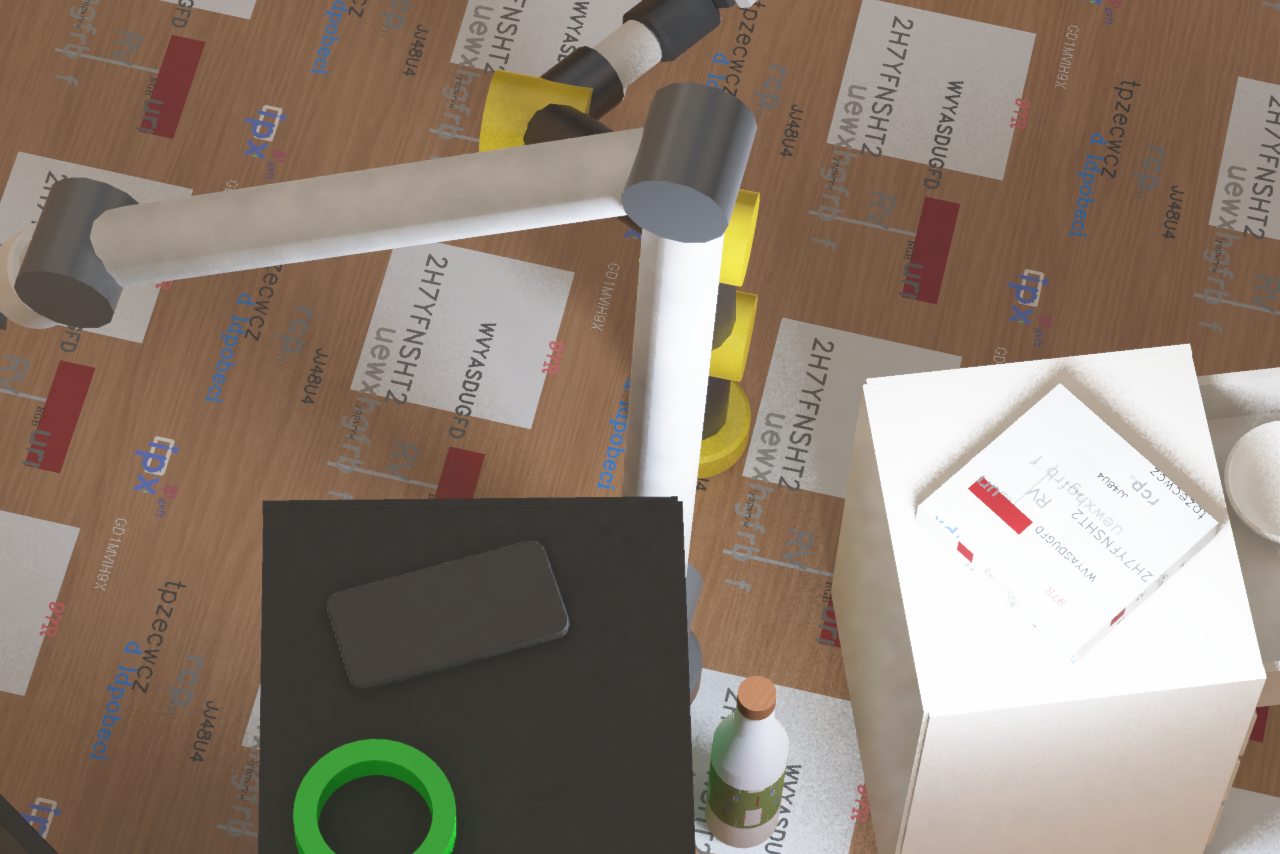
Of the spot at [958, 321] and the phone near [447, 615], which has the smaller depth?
the phone near [447, 615]
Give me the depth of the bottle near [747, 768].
3.44 m
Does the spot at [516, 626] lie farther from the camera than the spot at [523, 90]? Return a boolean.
false
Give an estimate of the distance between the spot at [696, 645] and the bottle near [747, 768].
0.20 m
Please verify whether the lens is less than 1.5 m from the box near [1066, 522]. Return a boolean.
false
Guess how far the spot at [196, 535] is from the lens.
3.69 m
